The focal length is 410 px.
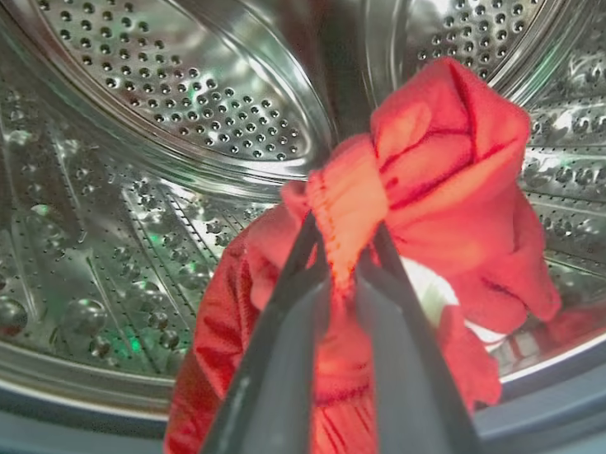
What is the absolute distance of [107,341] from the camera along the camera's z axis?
22.2cm

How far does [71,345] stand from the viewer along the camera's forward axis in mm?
208

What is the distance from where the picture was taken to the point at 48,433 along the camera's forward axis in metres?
0.179

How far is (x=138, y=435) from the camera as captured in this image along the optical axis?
0.661ft

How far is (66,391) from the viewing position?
194mm

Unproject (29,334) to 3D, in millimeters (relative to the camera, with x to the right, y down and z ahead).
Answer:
(-120, 47, 195)

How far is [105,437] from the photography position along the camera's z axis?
193 mm

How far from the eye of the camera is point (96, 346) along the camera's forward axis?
0.216m

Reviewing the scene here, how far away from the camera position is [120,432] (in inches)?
7.80

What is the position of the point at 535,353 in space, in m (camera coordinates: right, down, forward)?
(0.115, 0.063, 0.195)

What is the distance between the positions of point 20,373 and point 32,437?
1.03 inches

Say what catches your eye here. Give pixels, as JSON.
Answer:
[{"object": "red clothes", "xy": [454, 178]}]

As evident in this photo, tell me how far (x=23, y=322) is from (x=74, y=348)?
0.025 metres
